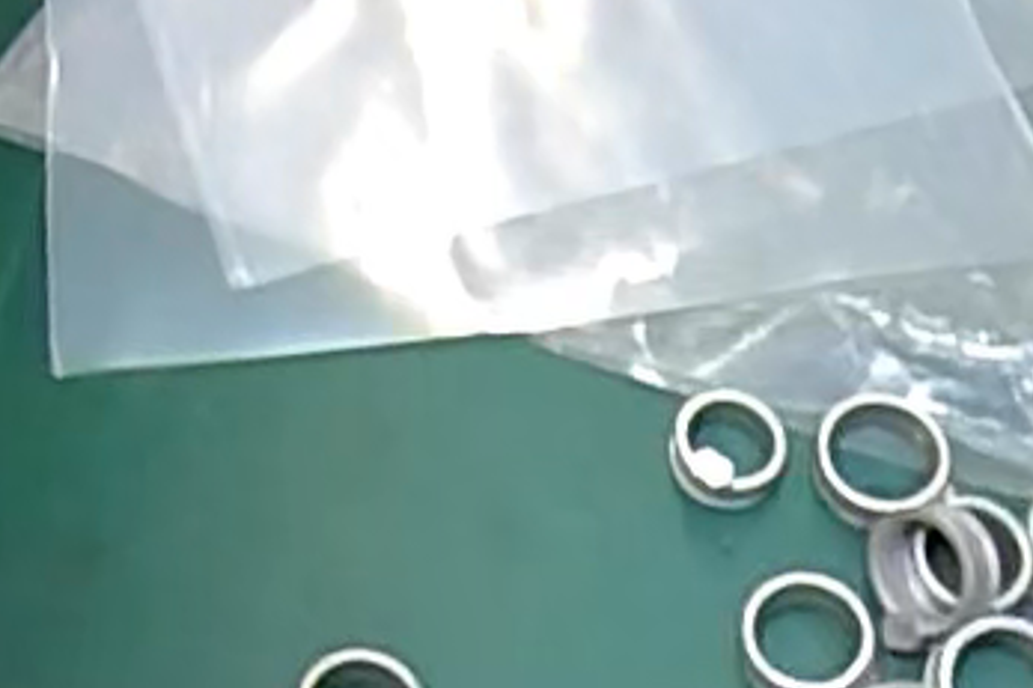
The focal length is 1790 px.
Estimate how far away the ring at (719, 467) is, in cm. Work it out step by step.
Endpoints: (668, 450), (788, 450)
Actual size: about 2.4 cm
Size in the image = 788 - 668 = 120 px
Distance from the camera = focal length * actual size / size in the image = 1790 * 2.4 / 120 = 35.8 cm
